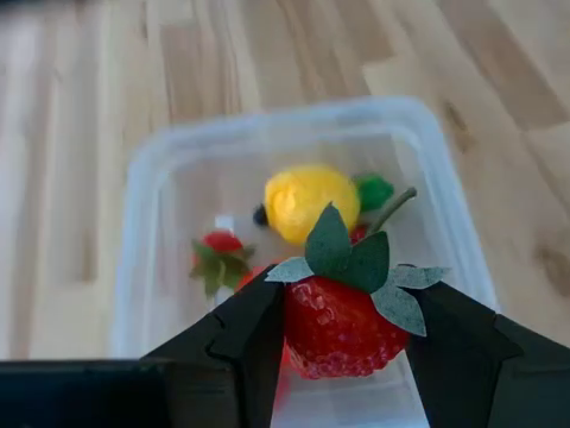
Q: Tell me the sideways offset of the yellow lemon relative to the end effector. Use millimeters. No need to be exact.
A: 11 left
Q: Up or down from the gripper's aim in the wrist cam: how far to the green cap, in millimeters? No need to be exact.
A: 14 up
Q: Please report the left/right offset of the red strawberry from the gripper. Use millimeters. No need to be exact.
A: 4 left
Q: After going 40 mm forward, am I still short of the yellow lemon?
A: Yes.
